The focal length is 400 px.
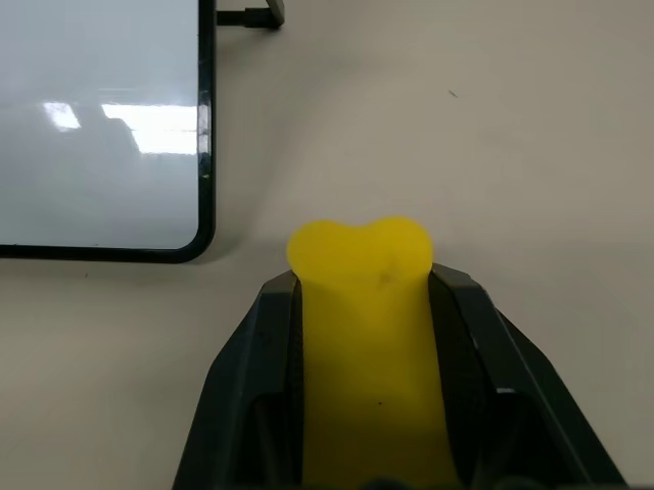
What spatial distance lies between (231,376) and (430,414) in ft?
0.14

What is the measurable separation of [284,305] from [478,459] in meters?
0.04

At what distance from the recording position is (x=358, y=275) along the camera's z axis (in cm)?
9.1

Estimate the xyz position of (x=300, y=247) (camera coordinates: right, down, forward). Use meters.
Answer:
(-0.005, 0.001, 0.094)

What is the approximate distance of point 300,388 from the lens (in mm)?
75

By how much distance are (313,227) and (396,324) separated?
3.0 cm

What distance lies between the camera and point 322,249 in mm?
93

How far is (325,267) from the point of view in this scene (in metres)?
0.09

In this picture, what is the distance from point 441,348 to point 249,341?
0.04 meters

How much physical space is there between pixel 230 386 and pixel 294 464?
0.02m

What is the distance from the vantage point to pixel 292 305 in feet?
0.26

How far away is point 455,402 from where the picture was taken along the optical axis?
7.4 cm

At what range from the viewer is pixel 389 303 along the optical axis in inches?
3.50

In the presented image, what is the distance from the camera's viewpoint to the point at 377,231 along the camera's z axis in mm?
96

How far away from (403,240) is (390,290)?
0.042 ft

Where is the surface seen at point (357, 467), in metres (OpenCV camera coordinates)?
(0.007, 0.044, 0.079)

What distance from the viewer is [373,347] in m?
0.09

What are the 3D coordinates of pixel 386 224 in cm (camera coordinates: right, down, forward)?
(1.6, -0.5, 9.7)
